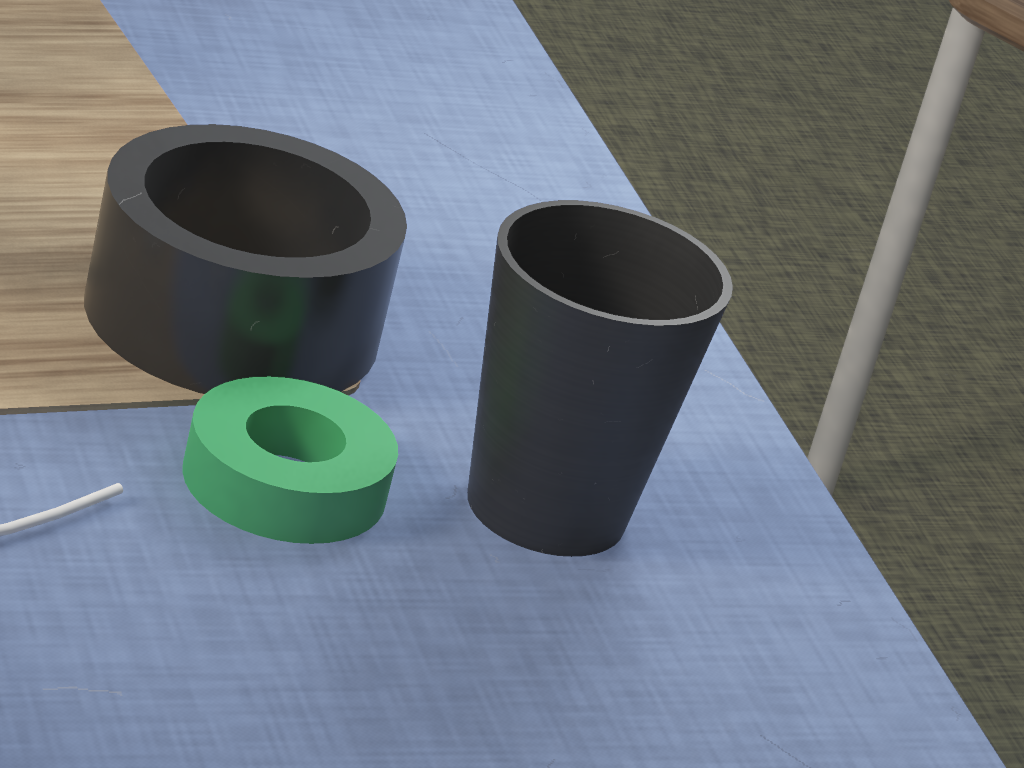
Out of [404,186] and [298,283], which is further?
[404,186]

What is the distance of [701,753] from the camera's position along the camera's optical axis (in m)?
0.980

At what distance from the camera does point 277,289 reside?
1.063 m

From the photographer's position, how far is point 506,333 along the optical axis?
1020 mm

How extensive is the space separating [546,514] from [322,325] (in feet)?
0.328

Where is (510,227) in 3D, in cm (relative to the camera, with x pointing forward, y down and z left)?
(103.1, -4.8, 0.0)

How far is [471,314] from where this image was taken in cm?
117.2

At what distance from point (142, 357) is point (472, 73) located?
299mm

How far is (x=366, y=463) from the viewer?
103.7cm

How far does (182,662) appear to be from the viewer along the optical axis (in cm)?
96.0

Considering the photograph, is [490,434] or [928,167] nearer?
[490,434]

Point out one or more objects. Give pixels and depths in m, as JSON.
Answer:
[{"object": "cup", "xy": [585, 368], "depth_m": 1.007}]

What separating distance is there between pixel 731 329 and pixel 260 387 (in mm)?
1836

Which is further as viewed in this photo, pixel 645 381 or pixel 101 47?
pixel 101 47

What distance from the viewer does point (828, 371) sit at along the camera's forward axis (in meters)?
2.852

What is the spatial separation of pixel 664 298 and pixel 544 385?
65 millimetres

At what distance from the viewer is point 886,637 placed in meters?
1.055

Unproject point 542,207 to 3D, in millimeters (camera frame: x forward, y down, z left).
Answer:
(1047, -55, -10)
